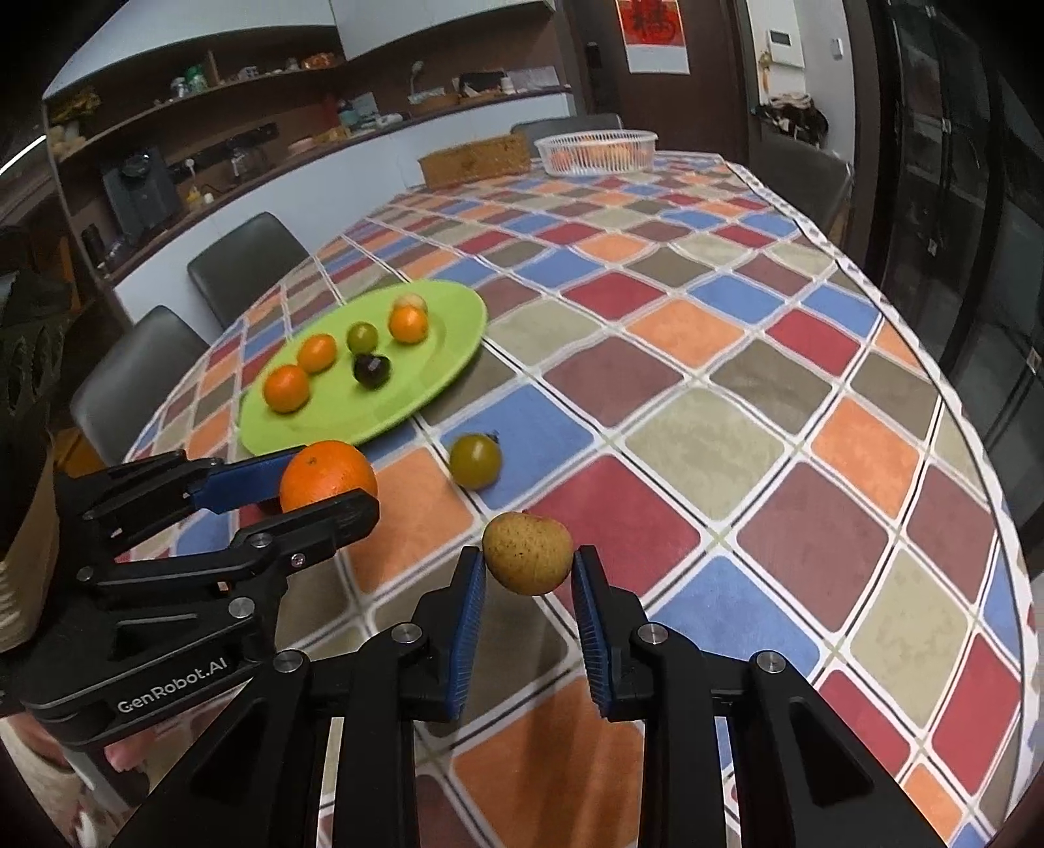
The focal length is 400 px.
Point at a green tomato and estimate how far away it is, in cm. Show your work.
Position in the image: (476, 457)
Opposite edges: (475, 434), (475, 488)
Span in pixels = 488 - 434 = 54 px
Actual span: about 2.7 cm
Depth = focal length * actual span / span in pixels = 400 * 2.7 / 54 = 20.0 cm
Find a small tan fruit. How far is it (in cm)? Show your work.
Position in the image: (527, 552)
Opposite edges: (482, 544), (571, 564)
Span in pixels = sqrt((571 - 482)^2 + (564 - 544)^2) = 91 px
Actual span: about 2.7 cm
Depth = focal length * actual span / span in pixels = 400 * 2.7 / 91 = 11.9 cm
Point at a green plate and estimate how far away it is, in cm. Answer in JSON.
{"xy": [342, 410], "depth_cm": 26.6}
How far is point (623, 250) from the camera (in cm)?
36.8
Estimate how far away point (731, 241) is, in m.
0.36
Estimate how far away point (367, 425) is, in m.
0.23
